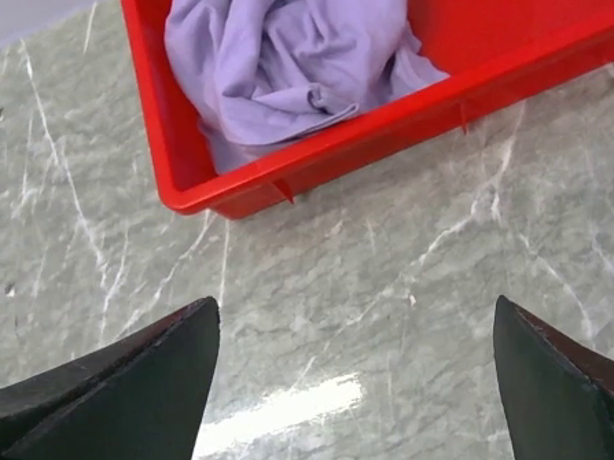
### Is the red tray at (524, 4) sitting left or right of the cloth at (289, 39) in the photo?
right

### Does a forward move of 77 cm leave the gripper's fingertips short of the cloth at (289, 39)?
No.

